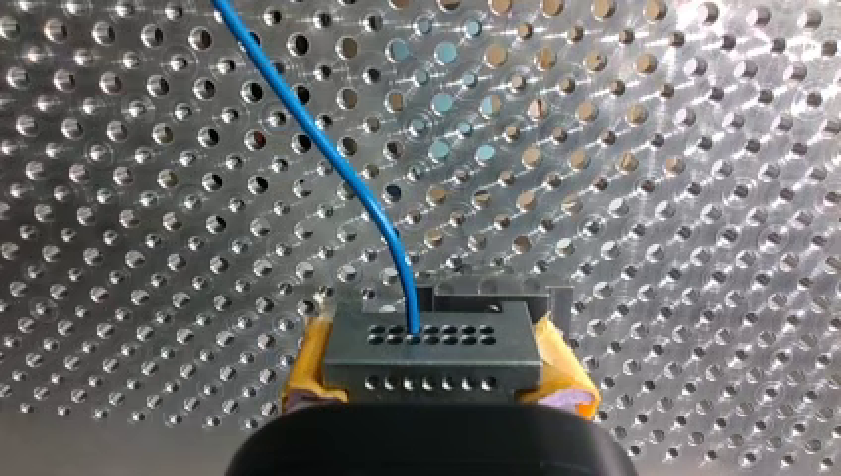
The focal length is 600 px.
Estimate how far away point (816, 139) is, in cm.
28.4
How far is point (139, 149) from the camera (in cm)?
29.8
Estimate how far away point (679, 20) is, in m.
0.268
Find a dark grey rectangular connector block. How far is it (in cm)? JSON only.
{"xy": [471, 359], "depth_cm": 11.6}
